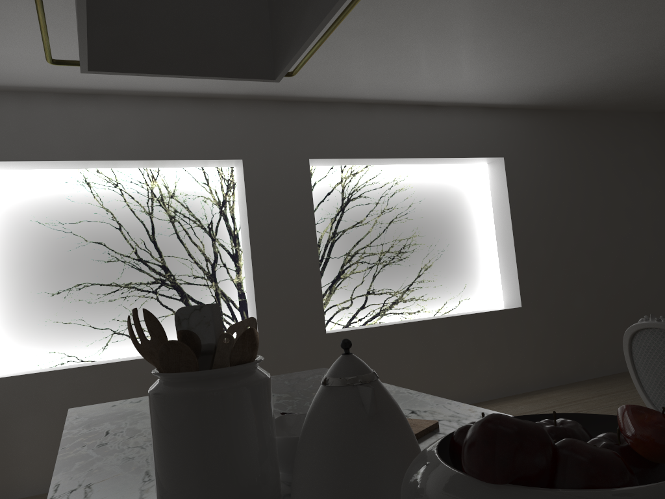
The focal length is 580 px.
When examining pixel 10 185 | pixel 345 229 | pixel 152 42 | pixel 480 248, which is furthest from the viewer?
pixel 480 248

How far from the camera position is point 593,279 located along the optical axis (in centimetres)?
510

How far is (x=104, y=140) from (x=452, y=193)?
9.53 ft

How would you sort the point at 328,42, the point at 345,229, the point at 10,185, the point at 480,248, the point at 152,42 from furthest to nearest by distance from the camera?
the point at 480,248 → the point at 345,229 → the point at 10,185 → the point at 328,42 → the point at 152,42

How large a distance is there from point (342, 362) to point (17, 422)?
330cm

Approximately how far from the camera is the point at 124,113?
3.70m

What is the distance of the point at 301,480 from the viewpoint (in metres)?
0.66

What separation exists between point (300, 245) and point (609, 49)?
7.95 feet

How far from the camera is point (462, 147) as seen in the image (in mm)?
4693

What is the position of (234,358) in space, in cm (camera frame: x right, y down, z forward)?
(-13, 15, 78)

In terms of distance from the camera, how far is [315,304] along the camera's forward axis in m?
4.08

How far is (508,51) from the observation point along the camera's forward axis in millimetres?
3615

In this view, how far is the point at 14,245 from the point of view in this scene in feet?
12.3

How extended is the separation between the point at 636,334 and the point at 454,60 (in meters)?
2.30

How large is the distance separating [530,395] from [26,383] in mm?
3577

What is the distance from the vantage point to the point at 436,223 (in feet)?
16.4

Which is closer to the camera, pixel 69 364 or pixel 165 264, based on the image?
pixel 69 364

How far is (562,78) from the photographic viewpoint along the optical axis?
14.0 feet

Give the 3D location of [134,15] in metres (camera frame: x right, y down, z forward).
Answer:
(-0.40, -0.47, 1.15)

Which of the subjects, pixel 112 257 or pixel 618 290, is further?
pixel 618 290

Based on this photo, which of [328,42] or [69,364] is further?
[69,364]

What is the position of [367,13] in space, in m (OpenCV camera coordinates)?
(0.18, -1.19, 2.92)

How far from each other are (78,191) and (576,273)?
13.3ft
